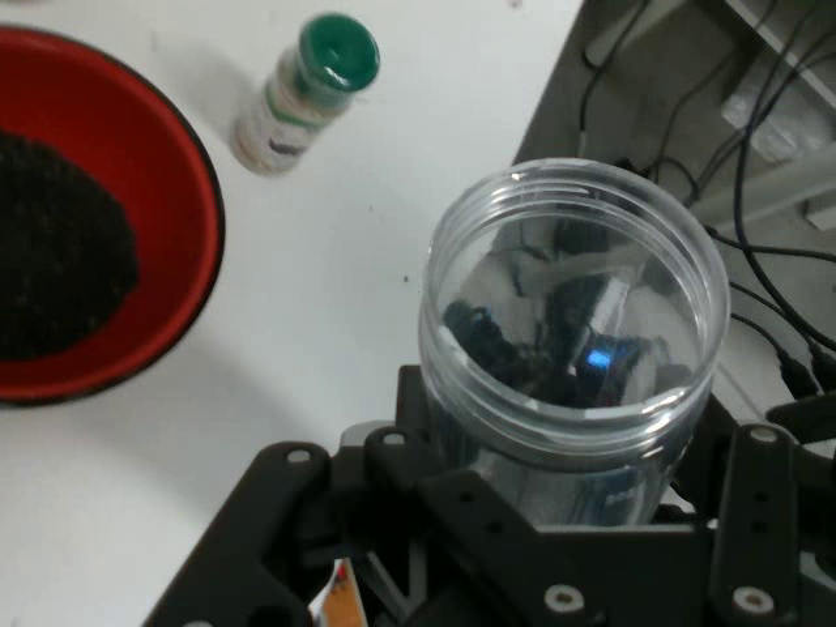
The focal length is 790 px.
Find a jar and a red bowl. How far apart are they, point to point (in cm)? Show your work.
Jar: pixel (332, 64), depth ≈ 33.3 cm
Red bowl: pixel (71, 97), depth ≈ 34.1 cm
Offset in the image plane ≈ 11.3 cm
Depth offset = 34.1 - 33.3 = 0.8 cm
Total distance = √(offset in the image plane² + depth offset²) = √(11.3² + 0.8²) = 11.3 cm
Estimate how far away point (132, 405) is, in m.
0.36
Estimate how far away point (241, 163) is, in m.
0.41
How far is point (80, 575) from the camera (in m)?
0.34
